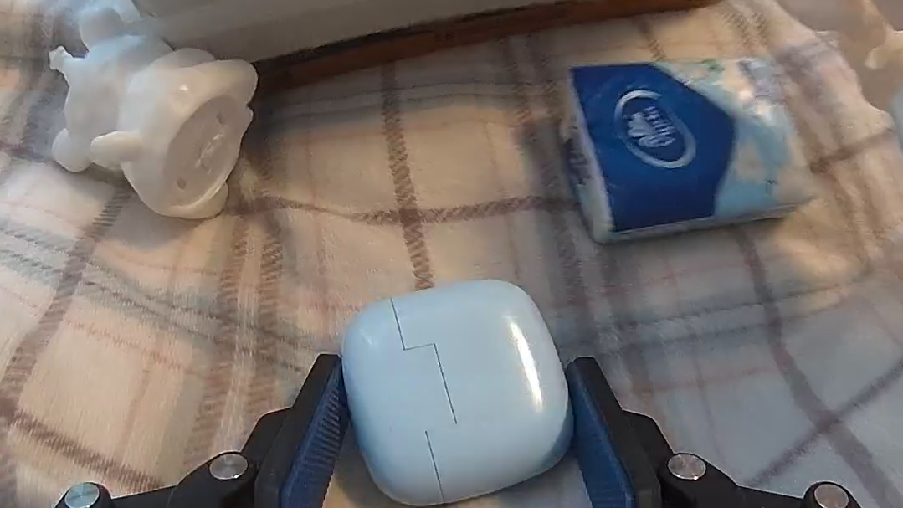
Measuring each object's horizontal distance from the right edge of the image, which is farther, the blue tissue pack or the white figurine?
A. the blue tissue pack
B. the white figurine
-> B
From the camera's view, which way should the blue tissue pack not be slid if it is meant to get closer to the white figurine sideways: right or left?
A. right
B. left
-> A
